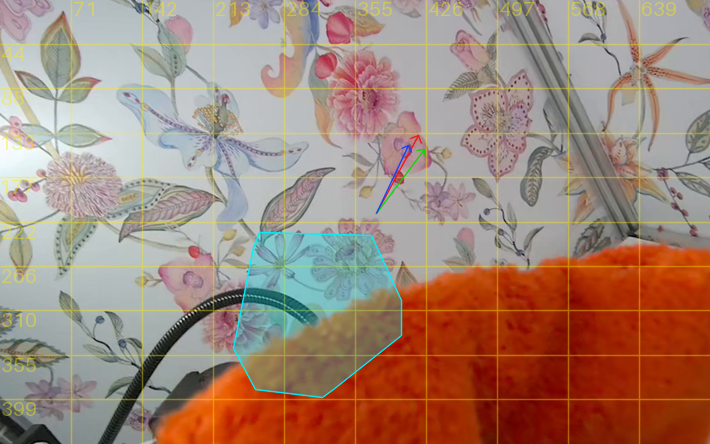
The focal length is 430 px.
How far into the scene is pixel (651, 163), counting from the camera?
roughly 669 mm
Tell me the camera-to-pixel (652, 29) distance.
roughly 542 mm
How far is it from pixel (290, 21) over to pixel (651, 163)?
roughly 624 mm
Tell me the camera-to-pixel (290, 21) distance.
roughly 707 mm
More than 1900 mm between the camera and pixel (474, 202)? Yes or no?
no
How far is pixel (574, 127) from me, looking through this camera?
roughly 762 mm
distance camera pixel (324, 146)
roughly 736 mm
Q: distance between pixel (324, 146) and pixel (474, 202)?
roughly 287 mm
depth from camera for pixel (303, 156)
roughly 734 mm
